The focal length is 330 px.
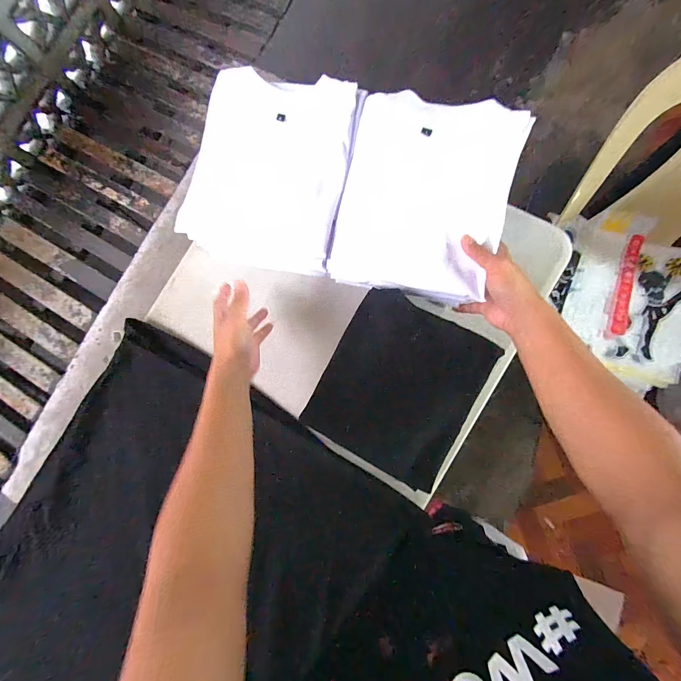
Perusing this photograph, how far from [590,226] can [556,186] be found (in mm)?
738

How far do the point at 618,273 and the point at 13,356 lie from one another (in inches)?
98.94

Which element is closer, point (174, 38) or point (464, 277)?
point (464, 277)

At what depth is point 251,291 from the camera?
1.903 ft

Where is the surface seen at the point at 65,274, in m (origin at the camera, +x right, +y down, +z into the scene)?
(-1.396, -0.336, 1.651)

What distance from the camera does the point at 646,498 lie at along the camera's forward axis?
11.21 inches

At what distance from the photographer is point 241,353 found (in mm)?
419

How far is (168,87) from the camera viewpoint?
180.5cm

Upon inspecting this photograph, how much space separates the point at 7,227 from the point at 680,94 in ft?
8.73

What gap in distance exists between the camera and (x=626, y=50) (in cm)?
137.0

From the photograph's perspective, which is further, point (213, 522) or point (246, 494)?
point (246, 494)

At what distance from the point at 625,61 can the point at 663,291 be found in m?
1.29

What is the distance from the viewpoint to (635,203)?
0.81 metres

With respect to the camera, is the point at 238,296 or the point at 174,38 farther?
the point at 174,38

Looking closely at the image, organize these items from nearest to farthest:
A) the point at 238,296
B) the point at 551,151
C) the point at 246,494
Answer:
the point at 246,494
the point at 238,296
the point at 551,151

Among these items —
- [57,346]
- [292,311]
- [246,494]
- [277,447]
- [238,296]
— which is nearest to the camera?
[246,494]

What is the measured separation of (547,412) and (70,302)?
6.778ft

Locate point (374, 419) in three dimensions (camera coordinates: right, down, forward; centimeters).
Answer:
(5.5, 12.6, 52.0)

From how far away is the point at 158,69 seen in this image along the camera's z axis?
1.75m

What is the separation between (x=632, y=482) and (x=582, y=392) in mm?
91

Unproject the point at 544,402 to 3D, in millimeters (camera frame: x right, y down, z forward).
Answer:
(237, 72, 378)

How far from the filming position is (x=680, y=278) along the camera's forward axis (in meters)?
0.82

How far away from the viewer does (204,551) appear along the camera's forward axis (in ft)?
1.00
